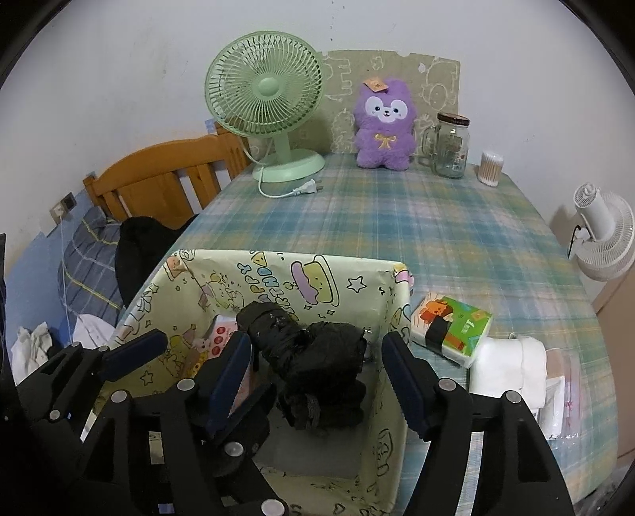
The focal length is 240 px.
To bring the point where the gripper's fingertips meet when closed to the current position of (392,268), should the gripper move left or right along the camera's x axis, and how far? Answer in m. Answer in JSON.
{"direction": "right", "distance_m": 0.050}

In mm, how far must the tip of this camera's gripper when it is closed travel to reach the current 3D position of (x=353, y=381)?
52

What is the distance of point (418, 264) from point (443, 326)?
0.115 m

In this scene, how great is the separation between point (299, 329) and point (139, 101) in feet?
2.961

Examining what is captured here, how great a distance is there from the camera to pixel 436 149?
1.420 ft

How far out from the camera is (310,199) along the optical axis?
16.71 inches

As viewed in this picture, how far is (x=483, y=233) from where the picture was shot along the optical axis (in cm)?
31.6

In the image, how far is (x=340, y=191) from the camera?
43.7 centimetres

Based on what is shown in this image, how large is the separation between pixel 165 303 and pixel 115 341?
0.198 feet

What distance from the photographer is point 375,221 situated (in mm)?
359

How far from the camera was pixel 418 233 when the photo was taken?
0.331 m

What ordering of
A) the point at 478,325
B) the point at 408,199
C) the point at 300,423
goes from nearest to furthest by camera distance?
the point at 300,423 < the point at 478,325 < the point at 408,199

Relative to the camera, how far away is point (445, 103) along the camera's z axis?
421 mm

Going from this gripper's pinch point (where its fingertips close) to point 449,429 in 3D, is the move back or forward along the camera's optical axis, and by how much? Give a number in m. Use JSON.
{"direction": "back", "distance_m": 0.078}

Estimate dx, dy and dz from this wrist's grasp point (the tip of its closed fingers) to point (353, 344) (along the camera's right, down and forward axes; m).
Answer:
(0.023, 0.008, 0.018)

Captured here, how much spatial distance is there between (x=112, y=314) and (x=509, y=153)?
4.259 feet

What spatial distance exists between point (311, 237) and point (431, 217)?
19.5 centimetres

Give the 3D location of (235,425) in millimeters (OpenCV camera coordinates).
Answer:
(-32, 61, 81)

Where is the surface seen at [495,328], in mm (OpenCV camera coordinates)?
(197, 60, 209)

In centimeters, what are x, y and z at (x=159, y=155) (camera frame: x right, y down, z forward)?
(-52.2, -39.5, 62.7)

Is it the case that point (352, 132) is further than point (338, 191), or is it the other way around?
point (352, 132)

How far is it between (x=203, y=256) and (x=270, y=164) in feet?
1.359

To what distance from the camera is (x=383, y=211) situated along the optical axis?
1.236 feet

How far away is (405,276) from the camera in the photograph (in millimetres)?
150

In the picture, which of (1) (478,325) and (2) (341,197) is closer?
(1) (478,325)

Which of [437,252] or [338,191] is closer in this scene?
[437,252]

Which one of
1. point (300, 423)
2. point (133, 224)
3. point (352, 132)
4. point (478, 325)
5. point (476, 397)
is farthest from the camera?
point (133, 224)
